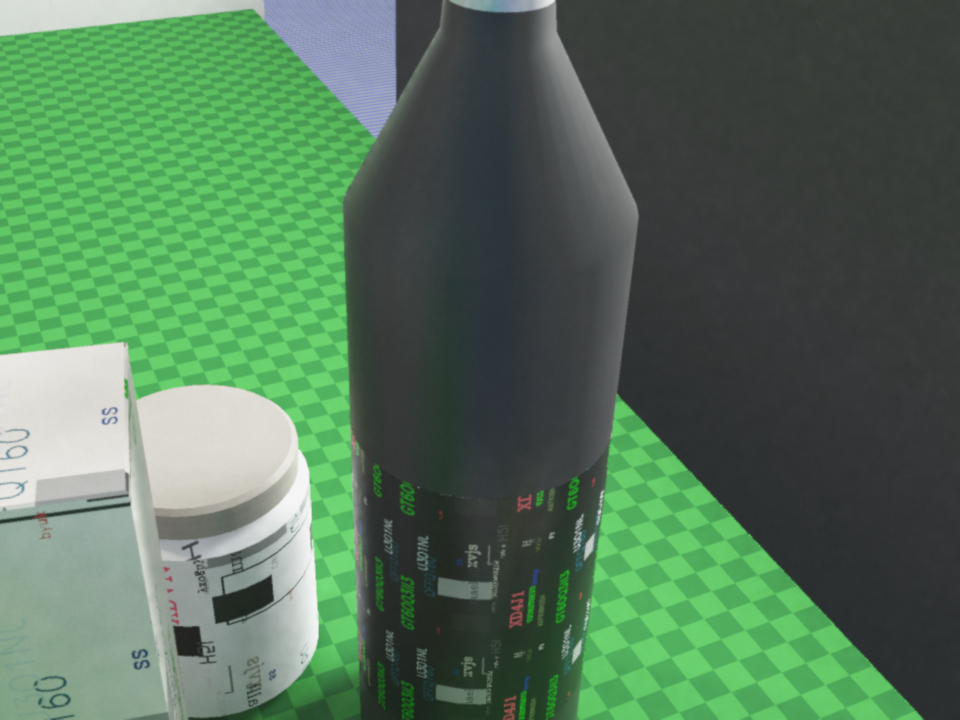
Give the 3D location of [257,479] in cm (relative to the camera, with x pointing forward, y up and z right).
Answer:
(42.7, -4.4, -8.1)

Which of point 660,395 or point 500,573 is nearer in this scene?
point 500,573

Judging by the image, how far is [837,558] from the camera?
31.04 inches

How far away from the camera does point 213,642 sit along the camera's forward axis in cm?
44.5

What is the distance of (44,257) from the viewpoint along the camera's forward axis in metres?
0.776

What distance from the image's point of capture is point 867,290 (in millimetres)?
705

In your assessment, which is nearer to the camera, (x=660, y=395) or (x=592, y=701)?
(x=592, y=701)

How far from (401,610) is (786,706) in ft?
0.626

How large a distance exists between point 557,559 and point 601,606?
0.526ft

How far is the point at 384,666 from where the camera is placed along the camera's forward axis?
41.9 centimetres

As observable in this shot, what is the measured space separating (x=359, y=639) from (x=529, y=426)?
14.0cm

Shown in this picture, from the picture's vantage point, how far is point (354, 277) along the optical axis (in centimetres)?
34.1

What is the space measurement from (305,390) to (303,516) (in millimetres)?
217

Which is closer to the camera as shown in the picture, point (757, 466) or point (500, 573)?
point (500, 573)

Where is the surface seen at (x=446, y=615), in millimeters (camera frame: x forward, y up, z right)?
(387, -84, -11)

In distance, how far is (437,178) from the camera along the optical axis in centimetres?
31.4

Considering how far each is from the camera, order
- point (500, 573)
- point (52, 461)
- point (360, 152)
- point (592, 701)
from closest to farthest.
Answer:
point (52, 461)
point (500, 573)
point (592, 701)
point (360, 152)

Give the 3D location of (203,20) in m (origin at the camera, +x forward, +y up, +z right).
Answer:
(1.175, 0.340, -0.277)

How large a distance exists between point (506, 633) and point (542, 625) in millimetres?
13

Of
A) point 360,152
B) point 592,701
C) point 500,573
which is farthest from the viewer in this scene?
point 360,152

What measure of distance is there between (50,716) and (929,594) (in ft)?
1.822

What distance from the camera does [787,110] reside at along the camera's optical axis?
0.735m

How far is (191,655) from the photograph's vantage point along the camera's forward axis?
44.7cm
